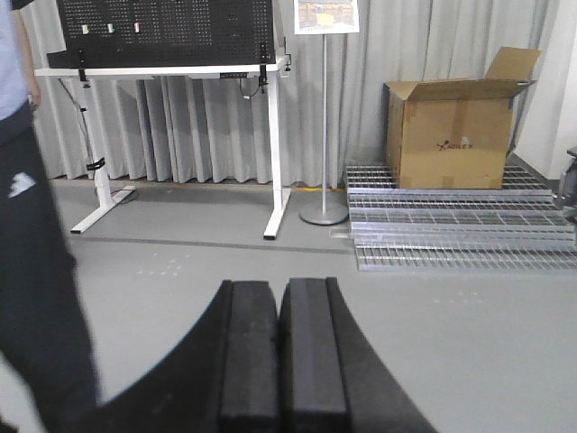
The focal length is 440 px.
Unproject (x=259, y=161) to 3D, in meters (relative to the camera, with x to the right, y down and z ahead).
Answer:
(-0.127, -0.230, 2.884)

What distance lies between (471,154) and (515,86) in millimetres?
374

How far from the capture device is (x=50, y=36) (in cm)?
266.5

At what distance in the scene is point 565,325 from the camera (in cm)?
157.6

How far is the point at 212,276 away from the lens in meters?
1.944

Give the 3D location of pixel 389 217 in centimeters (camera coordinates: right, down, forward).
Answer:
(53.6, 10.3, 214.5)

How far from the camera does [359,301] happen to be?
1.746 metres

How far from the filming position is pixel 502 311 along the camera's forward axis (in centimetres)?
166.0

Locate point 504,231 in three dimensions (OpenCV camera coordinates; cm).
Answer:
(102.5, 15.9, 203.5)

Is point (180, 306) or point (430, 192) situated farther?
point (430, 192)

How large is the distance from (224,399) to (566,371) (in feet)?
5.446

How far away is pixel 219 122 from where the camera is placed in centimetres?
282.6

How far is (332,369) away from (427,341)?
5.222ft

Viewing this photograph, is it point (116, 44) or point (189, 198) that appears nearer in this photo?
point (116, 44)

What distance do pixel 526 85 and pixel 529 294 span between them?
0.867 meters

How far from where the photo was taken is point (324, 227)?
236.0cm

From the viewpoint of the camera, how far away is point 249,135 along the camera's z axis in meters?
2.850

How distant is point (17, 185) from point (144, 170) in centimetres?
240.1

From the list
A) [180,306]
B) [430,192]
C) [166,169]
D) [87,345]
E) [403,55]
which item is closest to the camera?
[87,345]

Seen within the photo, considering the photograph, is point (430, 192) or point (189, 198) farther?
point (189, 198)

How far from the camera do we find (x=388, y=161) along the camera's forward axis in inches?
103.79

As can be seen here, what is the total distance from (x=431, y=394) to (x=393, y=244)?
34.03 inches

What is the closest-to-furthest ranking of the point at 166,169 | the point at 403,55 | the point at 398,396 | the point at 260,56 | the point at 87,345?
the point at 398,396, the point at 87,345, the point at 260,56, the point at 403,55, the point at 166,169
